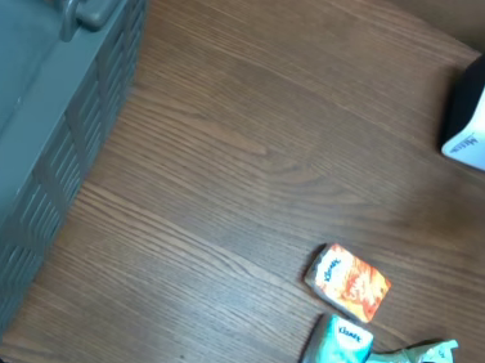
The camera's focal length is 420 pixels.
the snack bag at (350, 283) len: 76 mm
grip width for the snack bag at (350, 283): 53 mm
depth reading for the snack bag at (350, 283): 422 mm
